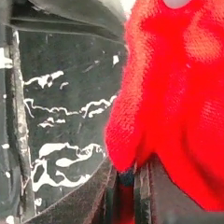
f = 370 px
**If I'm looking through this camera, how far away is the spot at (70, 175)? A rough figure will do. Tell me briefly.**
Roughly 323 mm from the viewpoint.

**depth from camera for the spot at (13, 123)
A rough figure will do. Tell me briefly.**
Maybe 359 mm.

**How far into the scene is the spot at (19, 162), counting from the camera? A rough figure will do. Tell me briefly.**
350 mm.

